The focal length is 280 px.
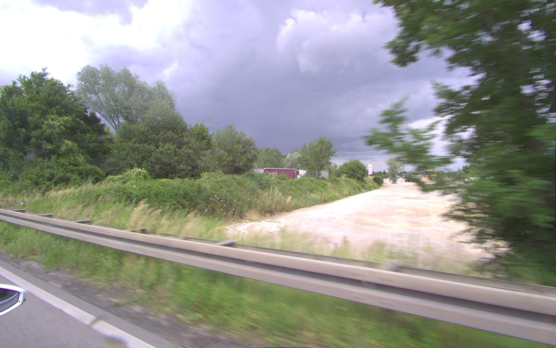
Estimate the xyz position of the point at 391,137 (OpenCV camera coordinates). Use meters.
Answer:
(1.67, -0.60, 4.20)

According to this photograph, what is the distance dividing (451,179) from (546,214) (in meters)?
1.14

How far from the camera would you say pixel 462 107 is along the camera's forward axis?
527 centimetres

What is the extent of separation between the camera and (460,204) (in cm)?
390

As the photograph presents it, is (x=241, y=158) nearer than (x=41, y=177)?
No

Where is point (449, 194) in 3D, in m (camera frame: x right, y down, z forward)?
(2.64, 0.22, 4.38)

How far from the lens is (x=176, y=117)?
3448cm

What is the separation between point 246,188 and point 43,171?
15.9m

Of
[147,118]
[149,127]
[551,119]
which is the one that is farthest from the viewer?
[149,127]

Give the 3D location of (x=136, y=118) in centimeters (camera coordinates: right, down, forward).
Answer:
(-1686, -694, 3390)

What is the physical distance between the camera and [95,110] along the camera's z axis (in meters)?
29.1

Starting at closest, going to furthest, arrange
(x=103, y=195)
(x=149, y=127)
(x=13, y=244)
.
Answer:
1. (x=13, y=244)
2. (x=103, y=195)
3. (x=149, y=127)

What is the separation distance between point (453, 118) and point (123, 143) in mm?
28892

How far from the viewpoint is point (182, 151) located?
31089 millimetres

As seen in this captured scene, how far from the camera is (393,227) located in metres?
19.6

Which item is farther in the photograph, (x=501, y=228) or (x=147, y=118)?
(x=147, y=118)

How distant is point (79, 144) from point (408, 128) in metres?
29.8

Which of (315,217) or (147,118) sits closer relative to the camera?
(315,217)

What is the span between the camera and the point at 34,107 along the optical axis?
22.8m

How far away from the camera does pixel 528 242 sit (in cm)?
403

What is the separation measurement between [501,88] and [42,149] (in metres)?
27.9

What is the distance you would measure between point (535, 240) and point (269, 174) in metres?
38.1

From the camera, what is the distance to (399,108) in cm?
417
